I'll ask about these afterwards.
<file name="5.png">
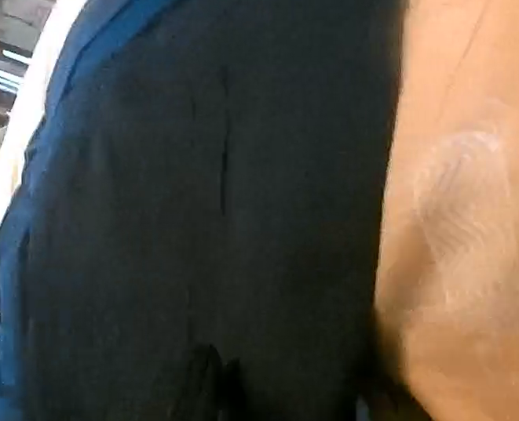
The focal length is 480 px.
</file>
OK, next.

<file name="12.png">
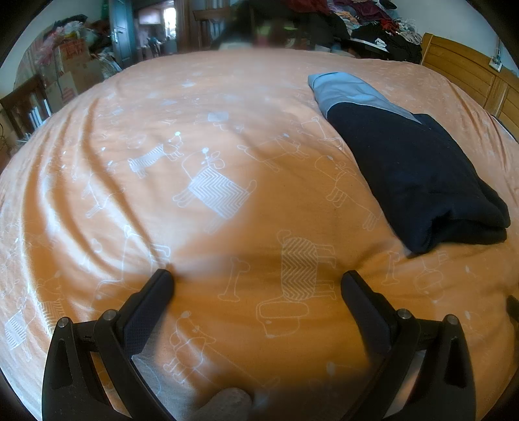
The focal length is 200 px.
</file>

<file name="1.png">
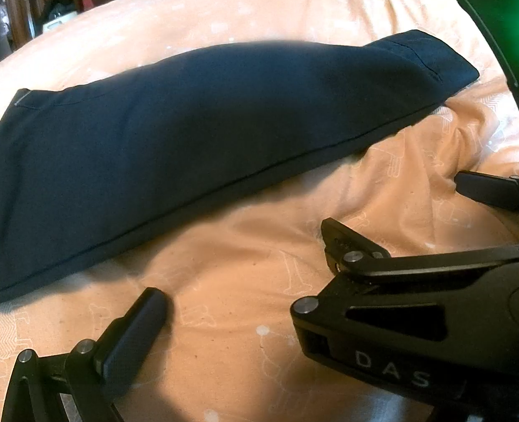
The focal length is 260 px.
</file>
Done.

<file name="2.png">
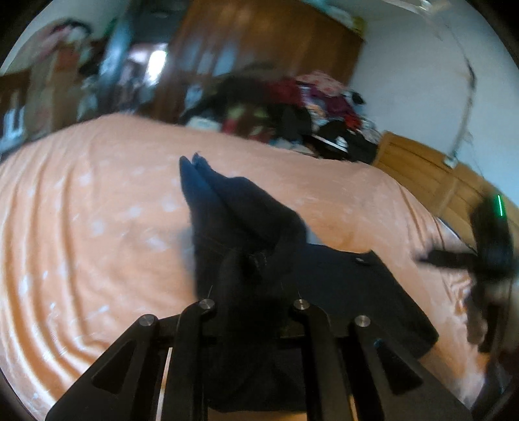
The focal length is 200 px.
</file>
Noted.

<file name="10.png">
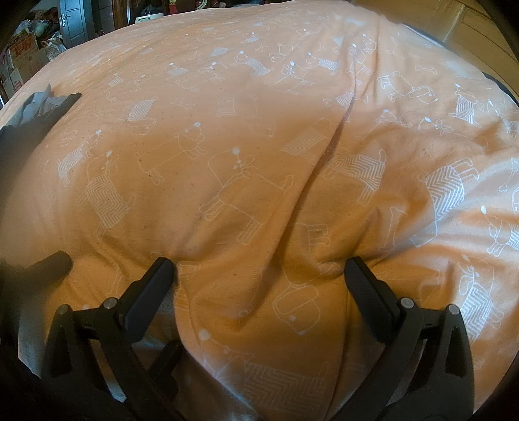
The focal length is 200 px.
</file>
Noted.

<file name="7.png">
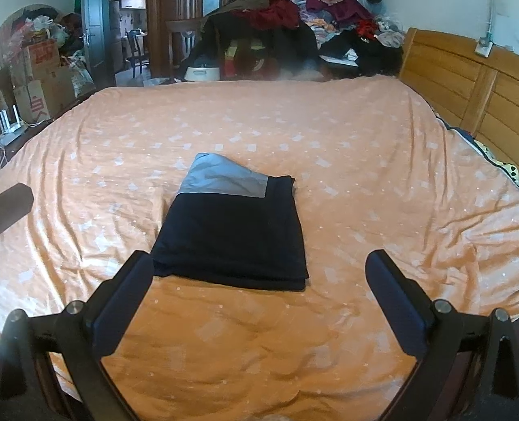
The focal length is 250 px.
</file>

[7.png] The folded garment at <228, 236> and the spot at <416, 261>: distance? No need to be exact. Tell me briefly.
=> approx 37cm
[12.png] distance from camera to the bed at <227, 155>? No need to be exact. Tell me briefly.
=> 14cm.
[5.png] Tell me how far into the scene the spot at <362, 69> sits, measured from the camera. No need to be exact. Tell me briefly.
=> 14cm.
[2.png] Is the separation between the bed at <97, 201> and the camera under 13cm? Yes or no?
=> No
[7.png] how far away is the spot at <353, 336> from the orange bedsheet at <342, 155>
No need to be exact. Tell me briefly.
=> approx 52cm
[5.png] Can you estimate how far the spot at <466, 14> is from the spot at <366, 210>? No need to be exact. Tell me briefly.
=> About 6cm, straight-line.
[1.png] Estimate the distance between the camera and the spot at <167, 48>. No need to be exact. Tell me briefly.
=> The depth is 17cm.
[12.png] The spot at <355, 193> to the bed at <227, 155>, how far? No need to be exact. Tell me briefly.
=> Straight line: 9cm.
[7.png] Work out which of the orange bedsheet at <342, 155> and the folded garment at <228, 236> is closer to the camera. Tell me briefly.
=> The closer one is the folded garment.
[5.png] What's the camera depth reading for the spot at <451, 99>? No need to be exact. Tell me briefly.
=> I'd say 11cm.
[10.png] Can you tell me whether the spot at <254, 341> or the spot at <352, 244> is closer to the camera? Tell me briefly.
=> The spot at <254, 341>, it seems.
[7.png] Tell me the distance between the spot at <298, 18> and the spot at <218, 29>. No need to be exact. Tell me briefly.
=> roughly 55cm
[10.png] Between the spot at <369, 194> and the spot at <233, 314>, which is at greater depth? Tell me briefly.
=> That would be the spot at <369, 194>.
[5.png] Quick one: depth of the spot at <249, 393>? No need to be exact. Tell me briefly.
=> The spot at <249, 393> sits about 13cm away.
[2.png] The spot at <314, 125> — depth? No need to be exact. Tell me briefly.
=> Depth: 147cm.
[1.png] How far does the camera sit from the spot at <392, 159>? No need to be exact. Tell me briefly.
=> The spot at <392, 159> sits about 13cm away.
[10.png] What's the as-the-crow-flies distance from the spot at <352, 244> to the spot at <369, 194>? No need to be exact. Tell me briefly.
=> That's roughly 4cm.
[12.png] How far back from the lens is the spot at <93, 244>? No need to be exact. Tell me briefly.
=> Depth: 9cm.
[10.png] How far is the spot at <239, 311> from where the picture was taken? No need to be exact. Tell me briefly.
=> Roughly 10cm.
